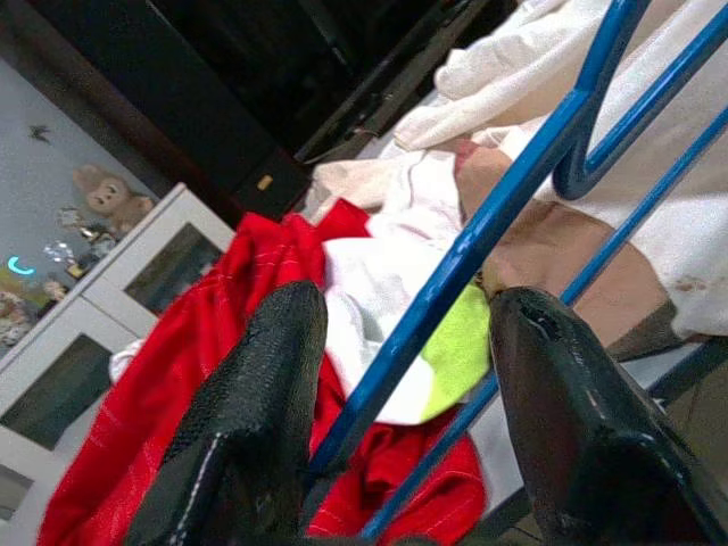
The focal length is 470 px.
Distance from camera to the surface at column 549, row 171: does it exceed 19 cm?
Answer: no
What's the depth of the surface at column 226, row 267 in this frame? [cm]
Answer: 32.2 cm
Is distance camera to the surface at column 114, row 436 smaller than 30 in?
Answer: yes
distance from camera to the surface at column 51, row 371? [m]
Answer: 1.090 m
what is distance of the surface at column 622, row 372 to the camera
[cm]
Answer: 6.9 cm
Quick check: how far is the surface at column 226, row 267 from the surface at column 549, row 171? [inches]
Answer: 10.5 in
